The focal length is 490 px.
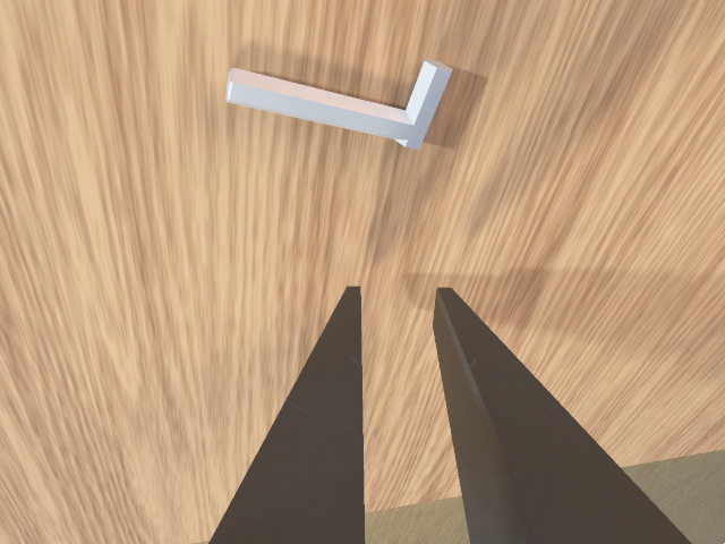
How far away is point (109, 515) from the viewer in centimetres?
16.3

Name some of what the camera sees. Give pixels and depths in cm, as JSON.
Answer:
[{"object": "hex key", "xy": [344, 105], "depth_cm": 8.6}]

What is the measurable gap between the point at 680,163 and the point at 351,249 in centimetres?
8.5

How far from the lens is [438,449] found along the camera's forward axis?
190mm

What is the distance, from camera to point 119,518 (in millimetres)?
166

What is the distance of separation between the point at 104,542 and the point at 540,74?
20.2cm

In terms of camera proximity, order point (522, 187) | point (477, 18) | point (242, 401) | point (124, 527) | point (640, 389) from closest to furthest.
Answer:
point (477, 18) → point (522, 187) → point (242, 401) → point (124, 527) → point (640, 389)

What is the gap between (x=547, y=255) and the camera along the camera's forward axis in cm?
13.2

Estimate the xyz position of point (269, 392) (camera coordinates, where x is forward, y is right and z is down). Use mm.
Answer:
(141, -27, 35)

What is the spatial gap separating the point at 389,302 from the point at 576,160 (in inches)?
2.22

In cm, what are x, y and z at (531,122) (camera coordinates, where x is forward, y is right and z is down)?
(10.3, 3.6, -3.2)

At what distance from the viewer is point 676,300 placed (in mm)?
162

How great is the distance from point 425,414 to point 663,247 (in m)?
0.09

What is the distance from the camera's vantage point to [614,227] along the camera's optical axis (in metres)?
0.13

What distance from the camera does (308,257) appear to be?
4.42 inches

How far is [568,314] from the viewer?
152mm

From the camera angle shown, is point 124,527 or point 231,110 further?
point 124,527
